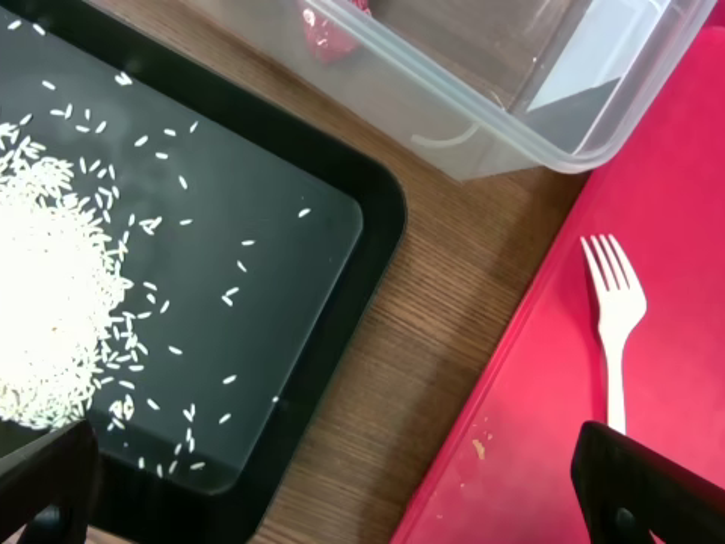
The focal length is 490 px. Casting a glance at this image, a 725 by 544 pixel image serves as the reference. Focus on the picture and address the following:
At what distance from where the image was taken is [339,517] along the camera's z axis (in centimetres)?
25.5

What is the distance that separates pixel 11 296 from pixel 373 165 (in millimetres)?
174

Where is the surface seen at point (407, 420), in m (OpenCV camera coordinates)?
(0.023, 0.079, 0.262)

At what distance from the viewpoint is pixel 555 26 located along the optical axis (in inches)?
10.75

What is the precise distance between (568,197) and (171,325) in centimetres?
22.3

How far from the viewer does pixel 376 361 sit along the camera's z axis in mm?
257

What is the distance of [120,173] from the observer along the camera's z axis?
0.224 m

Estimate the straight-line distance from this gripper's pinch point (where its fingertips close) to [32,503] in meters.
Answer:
0.051

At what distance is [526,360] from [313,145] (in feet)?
0.532

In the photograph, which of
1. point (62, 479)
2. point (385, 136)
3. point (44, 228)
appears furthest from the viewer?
point (385, 136)

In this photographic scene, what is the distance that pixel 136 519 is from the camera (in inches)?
8.14

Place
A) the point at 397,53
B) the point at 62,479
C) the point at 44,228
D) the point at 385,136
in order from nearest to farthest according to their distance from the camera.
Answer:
the point at 62,479 < the point at 397,53 < the point at 44,228 < the point at 385,136

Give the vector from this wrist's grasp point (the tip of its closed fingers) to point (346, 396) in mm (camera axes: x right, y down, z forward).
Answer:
(-3, 31, 159)

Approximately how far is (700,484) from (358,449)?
203 millimetres

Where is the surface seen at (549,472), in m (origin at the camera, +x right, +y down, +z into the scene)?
(0.104, 0.112, 0.278)

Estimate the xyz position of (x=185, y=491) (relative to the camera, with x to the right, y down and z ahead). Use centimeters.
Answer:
(-8.6, 10.7, 23.3)

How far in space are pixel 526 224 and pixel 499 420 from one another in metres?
0.109

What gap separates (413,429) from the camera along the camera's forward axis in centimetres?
26.3

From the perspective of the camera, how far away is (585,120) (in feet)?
0.606

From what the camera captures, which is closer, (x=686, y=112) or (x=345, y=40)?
(x=345, y=40)

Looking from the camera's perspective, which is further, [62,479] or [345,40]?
[345,40]

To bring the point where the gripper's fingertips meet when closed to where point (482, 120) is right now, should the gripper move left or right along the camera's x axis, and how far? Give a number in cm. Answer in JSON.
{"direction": "right", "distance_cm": 4.4}

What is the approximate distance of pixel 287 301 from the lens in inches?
9.58

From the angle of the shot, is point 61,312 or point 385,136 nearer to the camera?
point 61,312

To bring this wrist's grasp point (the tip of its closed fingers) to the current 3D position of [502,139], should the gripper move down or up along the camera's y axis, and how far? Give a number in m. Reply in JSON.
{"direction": "up", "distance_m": 0.078}

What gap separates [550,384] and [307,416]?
0.140 metres

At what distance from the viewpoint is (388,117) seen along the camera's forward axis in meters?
0.233
